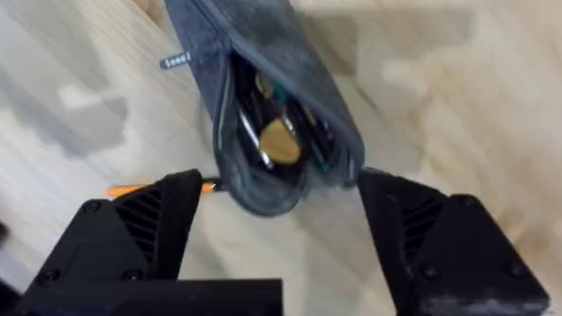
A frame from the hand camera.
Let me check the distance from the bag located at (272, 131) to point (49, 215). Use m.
~0.273 m

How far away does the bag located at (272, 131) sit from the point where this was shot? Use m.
Around 0.290 m.

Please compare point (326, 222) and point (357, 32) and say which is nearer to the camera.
Point (357, 32) is nearer.

